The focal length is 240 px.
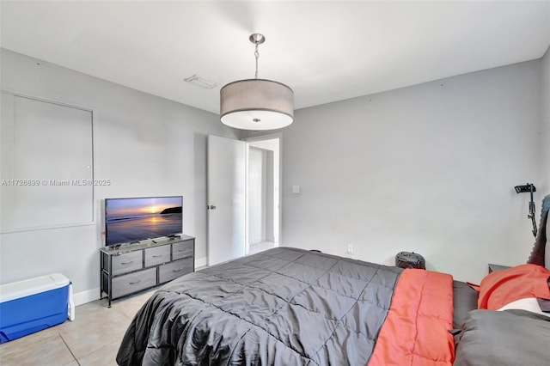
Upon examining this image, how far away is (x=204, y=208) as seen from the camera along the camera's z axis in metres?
3.95

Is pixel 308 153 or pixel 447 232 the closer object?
pixel 447 232

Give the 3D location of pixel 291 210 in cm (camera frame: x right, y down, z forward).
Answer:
(28, 46, 393)

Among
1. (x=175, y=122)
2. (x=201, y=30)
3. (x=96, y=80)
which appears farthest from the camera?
(x=175, y=122)

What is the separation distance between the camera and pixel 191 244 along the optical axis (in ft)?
10.8

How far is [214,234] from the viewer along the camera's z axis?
392 centimetres

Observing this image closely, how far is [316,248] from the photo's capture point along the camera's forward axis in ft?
11.9

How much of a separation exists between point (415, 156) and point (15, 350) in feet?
13.8

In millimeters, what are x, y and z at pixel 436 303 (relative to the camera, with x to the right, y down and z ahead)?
(899, 670, 1319)

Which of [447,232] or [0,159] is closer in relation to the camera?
[0,159]

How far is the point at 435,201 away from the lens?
8.93ft

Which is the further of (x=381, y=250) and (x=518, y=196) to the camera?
(x=381, y=250)

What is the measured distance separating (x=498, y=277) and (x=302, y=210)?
256cm

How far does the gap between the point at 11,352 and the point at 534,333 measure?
3.24 metres

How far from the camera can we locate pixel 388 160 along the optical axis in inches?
119

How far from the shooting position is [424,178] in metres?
2.79

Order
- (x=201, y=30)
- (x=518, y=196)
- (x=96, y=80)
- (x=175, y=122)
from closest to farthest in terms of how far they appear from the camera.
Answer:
(x=201, y=30)
(x=518, y=196)
(x=96, y=80)
(x=175, y=122)

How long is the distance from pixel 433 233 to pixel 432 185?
1.81ft

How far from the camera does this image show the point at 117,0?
5.28ft

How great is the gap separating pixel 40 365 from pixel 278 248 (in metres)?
2.02

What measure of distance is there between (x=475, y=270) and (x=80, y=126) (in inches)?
179

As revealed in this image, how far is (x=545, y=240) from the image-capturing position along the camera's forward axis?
59.9 inches

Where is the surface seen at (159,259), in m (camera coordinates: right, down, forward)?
(-1.45, 0.95, 2.97)
